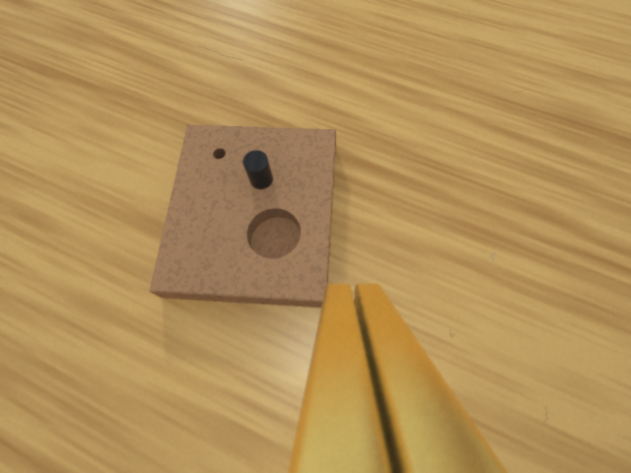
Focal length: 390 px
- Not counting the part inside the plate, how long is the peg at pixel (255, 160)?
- roughly 14 mm
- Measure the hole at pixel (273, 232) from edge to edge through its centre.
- roughly 22 mm
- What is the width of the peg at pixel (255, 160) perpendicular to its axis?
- roughly 10 mm
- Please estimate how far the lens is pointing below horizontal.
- roughly 68 degrees
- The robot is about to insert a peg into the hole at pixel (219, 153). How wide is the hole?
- roughly 5 mm
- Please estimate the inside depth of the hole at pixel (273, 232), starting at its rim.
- roughly 9 mm
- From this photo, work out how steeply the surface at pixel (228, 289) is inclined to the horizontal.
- roughly 1 degree
